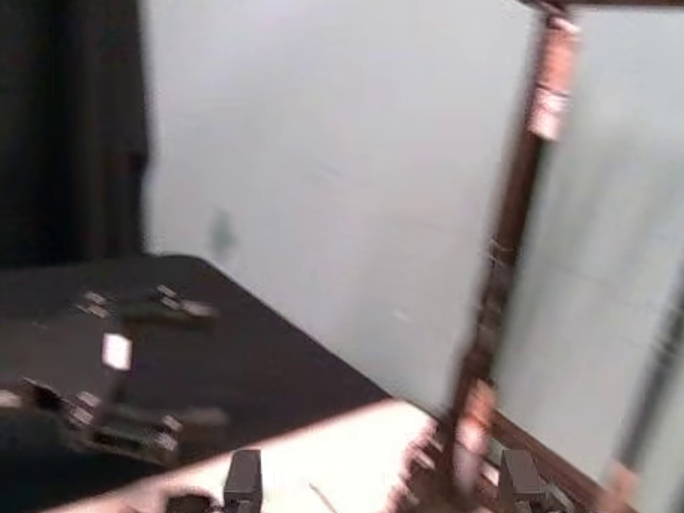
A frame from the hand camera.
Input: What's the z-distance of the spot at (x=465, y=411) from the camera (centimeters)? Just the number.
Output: 34.4
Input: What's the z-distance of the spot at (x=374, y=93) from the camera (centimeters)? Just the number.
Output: 55.5
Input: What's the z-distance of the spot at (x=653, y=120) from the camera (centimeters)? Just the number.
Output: 36.3
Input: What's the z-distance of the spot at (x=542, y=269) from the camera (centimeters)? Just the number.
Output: 43.3
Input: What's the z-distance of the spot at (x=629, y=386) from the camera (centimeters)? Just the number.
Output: 38.5
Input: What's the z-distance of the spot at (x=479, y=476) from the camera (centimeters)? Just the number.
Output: 35.4
